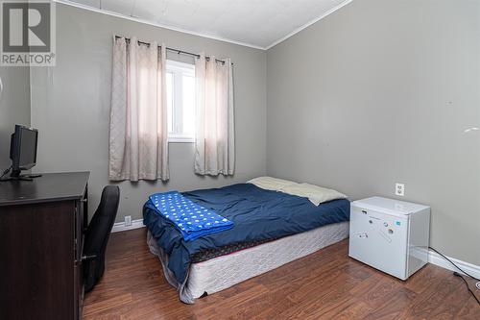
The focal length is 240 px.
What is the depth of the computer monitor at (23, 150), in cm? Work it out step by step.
Endpoints: (24, 125), (20, 177)
Real size ≈ 36.9 cm
Size in the image = √((24 - 20)² + (177 - 125)²) = 52 px
Distance = focal length × real size / size in the image = 240 × 36.9 / 52 = 170.3 cm
